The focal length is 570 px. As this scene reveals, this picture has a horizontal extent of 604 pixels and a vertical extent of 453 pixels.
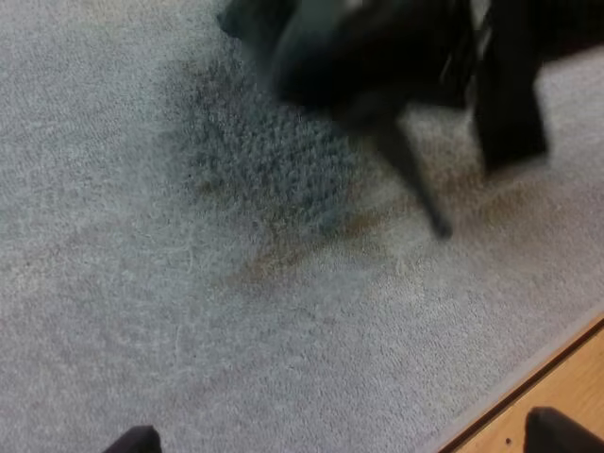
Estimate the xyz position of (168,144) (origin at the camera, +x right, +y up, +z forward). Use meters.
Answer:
(-0.089, 0.055, 0.346)

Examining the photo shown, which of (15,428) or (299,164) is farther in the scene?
(299,164)

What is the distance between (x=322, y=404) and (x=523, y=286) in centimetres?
16.7

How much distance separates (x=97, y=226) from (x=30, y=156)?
0.054 meters

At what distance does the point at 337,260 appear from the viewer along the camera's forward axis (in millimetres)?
357

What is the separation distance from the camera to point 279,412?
1.039 feet

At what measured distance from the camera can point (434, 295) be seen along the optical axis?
371mm

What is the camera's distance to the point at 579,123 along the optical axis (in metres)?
0.465

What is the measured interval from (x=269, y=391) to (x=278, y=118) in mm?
173

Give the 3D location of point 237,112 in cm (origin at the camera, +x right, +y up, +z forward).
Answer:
(-5.0, 7.9, 36.8)

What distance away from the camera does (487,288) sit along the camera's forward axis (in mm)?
386

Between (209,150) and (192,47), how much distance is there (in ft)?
0.240

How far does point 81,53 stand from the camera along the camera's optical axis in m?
0.347

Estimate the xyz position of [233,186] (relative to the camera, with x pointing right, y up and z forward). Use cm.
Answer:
(-5.0, 3.0, 35.0)

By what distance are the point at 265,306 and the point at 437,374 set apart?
0.377 ft

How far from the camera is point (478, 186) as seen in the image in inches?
16.19

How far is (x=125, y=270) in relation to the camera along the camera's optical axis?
31.4cm

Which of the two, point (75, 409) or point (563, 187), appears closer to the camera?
point (75, 409)

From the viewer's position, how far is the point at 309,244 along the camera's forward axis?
35.4cm

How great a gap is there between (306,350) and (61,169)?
0.170 metres

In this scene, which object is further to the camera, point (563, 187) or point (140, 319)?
point (563, 187)
